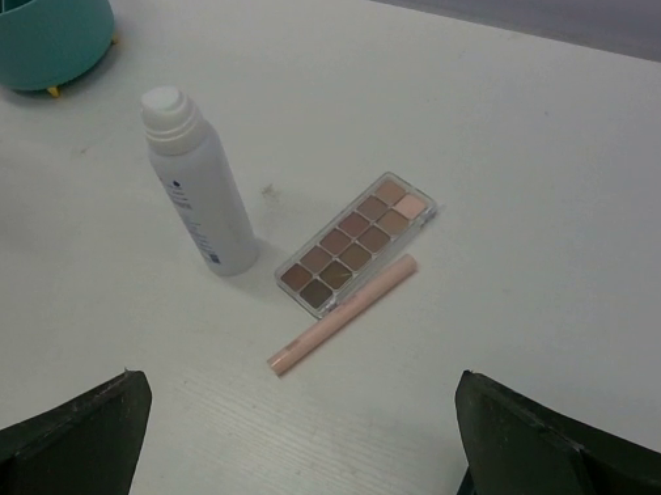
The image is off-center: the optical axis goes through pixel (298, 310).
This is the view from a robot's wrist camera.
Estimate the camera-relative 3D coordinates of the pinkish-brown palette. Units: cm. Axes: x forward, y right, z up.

(39.0, 4.0, 4.7)

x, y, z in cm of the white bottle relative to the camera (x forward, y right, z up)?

(29.0, -6.2, 8.6)

